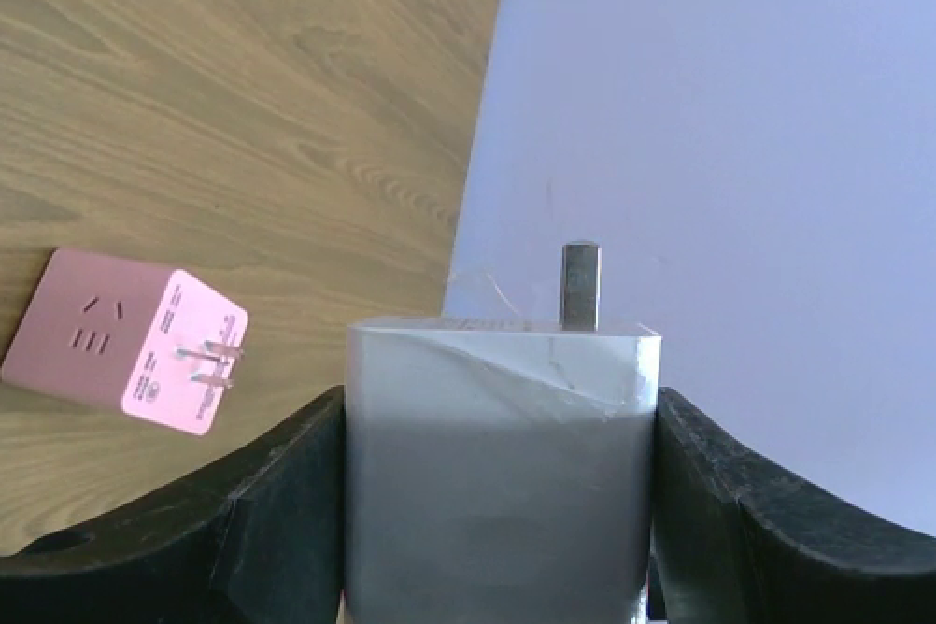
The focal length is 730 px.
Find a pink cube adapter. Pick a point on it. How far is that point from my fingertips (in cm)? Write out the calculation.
Where the fingertips would meet: at (503, 402), depth: about 14.9 cm
Pink cube adapter: at (126, 335), depth: about 27.8 cm
Ahead = object depth - fingertip depth = 27.8 - 14.9 = 12.9 cm
Right of the fingertips: about -15.0 cm
Down from the fingertips: about -1.1 cm
Total distance = sqrt(ahead^2 + right^2 + down^2) = sqrt(12.9^2 + (-15.0)^2 + (-1.1)^2) = 19.8 cm
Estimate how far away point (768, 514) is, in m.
0.082
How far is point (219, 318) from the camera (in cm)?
31.7
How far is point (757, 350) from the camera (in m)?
0.691
